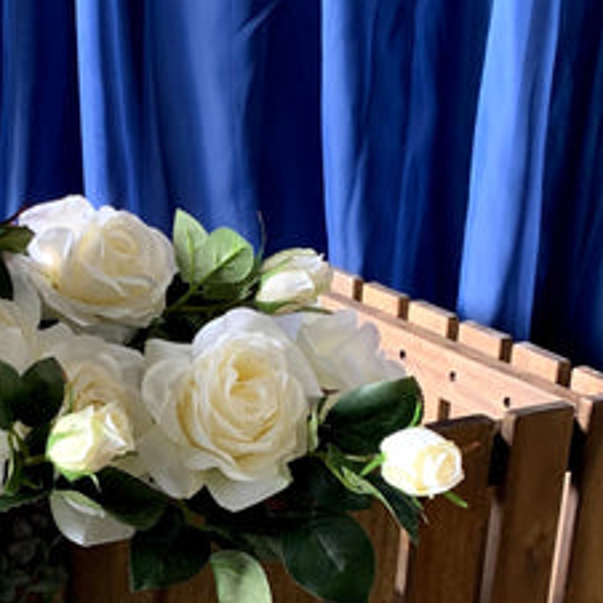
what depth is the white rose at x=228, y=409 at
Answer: about 131.5 cm
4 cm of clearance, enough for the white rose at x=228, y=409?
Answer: no
